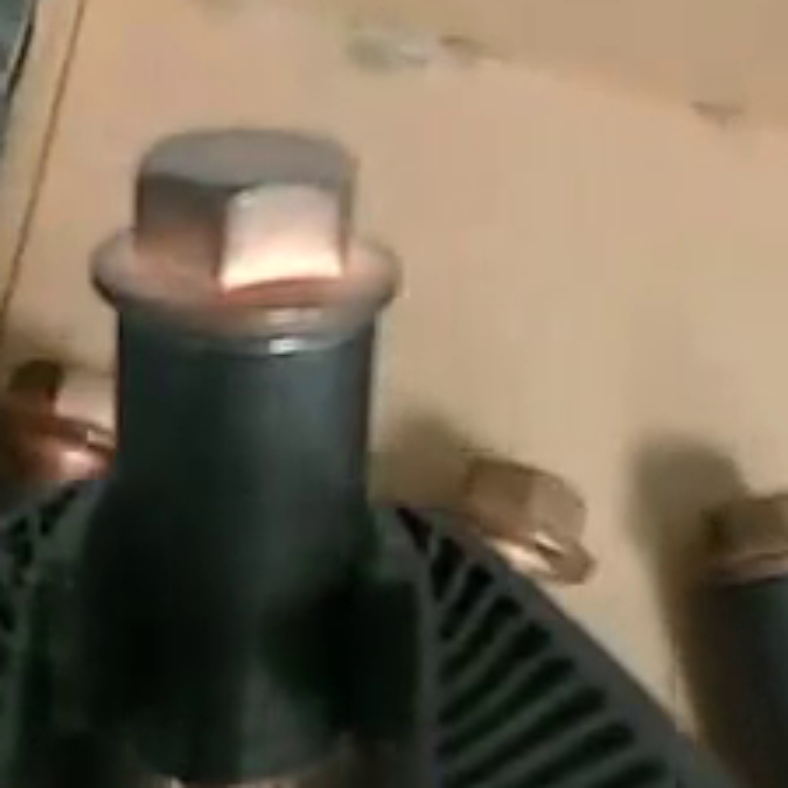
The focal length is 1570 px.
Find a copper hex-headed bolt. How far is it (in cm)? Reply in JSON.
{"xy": [513, 506], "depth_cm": 20.4}
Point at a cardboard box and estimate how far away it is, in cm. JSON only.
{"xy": [779, 173], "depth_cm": 25.0}
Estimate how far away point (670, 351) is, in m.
0.23
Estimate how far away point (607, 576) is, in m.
0.22
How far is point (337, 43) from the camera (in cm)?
24.4
